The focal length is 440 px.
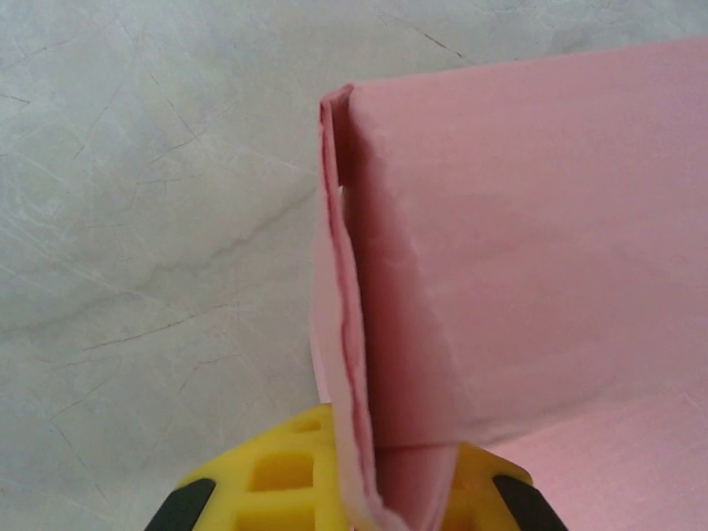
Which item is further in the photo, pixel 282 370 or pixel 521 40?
pixel 521 40

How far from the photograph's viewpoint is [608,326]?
5.69 inches

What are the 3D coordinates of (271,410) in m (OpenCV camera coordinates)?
(-0.023, 0.044, 0.133)

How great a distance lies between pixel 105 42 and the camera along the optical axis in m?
0.144

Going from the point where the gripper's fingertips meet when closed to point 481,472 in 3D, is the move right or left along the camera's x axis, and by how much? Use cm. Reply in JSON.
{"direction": "right", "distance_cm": 1.9}

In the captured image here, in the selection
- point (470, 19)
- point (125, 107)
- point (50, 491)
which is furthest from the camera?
point (470, 19)

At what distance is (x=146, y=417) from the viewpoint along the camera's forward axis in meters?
0.126

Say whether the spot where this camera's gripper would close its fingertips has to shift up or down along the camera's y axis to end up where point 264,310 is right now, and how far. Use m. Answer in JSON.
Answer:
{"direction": "up", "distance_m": 0.021}

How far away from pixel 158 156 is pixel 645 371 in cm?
17.7

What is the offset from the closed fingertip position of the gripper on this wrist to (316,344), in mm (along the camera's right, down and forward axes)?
(-11, -10, 47)

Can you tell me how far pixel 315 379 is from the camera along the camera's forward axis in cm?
13.7

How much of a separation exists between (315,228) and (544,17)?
0.137 meters

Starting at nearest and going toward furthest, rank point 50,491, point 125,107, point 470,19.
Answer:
point 50,491 < point 125,107 < point 470,19

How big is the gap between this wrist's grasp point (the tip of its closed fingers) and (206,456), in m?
0.059

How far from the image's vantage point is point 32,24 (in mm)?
141

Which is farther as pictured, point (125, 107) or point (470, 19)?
point (470, 19)

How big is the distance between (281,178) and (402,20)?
0.268 feet

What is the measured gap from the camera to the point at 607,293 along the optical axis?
0.482 feet

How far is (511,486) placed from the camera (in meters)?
0.060

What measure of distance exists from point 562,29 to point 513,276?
117mm

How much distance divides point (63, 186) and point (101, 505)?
0.095 meters

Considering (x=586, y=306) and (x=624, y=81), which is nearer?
(x=586, y=306)

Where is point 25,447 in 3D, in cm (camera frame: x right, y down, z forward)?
(-8.9, 5.0, 11.9)

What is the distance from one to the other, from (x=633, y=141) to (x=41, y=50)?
22.0 centimetres

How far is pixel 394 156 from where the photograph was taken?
0.513 feet

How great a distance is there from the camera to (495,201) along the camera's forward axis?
15.3cm

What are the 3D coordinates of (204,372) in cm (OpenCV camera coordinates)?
(-4.4, 3.2, 13.1)
